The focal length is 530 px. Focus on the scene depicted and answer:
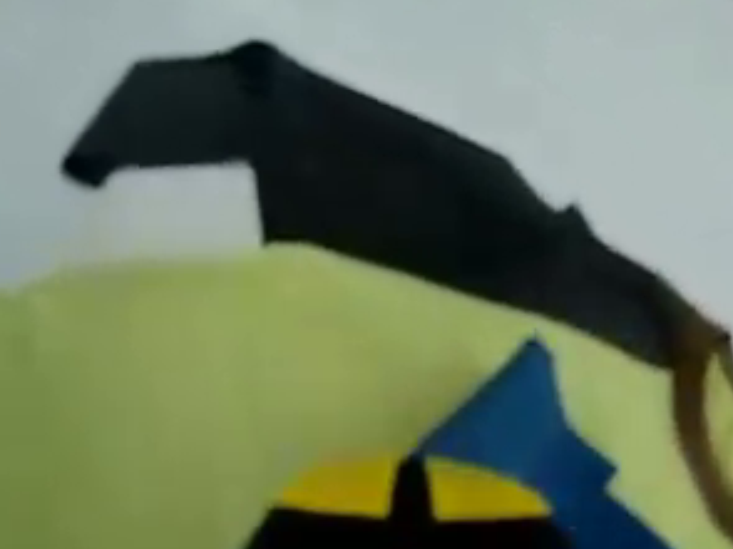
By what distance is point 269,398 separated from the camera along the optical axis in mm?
186

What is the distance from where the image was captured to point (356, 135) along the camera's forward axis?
0.891 feet

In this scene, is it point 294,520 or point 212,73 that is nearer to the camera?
point 294,520

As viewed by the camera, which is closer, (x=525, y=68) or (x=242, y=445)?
(x=242, y=445)

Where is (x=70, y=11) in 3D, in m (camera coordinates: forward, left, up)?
(0.336, 0.247, 0.205)

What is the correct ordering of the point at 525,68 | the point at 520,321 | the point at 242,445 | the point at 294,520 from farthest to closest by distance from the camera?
the point at 525,68, the point at 520,321, the point at 242,445, the point at 294,520

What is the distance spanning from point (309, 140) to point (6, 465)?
21.1cm

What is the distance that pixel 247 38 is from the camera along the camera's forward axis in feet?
1.085

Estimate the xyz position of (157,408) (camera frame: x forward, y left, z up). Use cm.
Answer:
(17.7, 7.6, -5.1)

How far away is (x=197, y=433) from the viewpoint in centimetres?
17.5

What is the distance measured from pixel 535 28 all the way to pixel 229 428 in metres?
0.405

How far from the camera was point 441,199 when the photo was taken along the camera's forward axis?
25.3 cm

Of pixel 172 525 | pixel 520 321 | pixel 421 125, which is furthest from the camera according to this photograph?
pixel 421 125

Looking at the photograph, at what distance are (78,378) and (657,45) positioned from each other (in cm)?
55.9

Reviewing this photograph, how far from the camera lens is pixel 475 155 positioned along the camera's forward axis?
0.274 metres

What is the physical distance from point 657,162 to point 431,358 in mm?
232

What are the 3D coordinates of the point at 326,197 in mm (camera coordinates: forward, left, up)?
(245, 19, 36)

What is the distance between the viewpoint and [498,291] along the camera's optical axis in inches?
8.91

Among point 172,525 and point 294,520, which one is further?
point 172,525

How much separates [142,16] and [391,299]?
0.988ft

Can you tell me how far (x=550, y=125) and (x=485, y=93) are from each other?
49mm

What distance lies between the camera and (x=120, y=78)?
28.8 centimetres

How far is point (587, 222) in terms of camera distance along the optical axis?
253 millimetres
